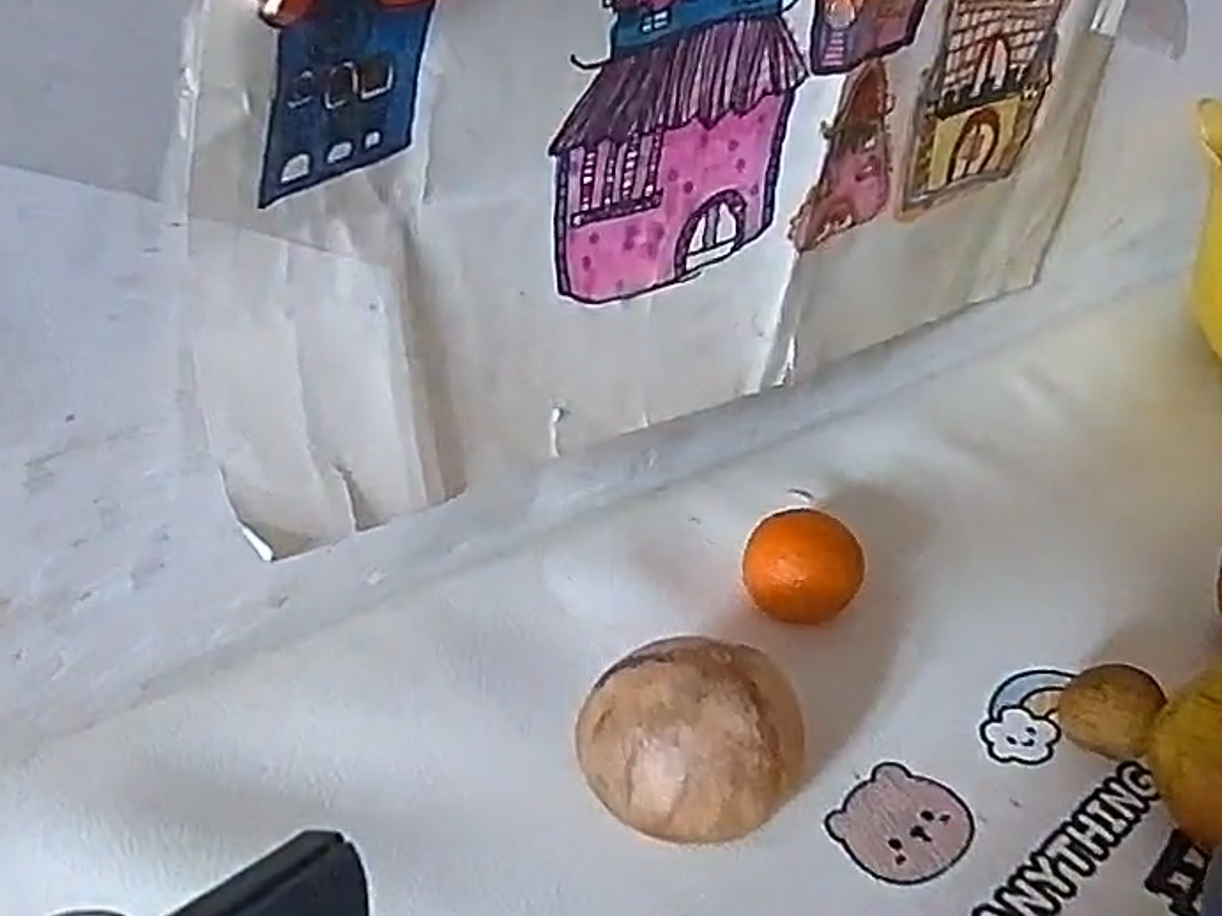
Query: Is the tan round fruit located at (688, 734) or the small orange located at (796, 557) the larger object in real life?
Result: tan round fruit
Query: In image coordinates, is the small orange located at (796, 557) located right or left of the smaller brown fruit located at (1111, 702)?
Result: left
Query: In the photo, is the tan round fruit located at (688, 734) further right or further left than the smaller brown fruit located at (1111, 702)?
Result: left
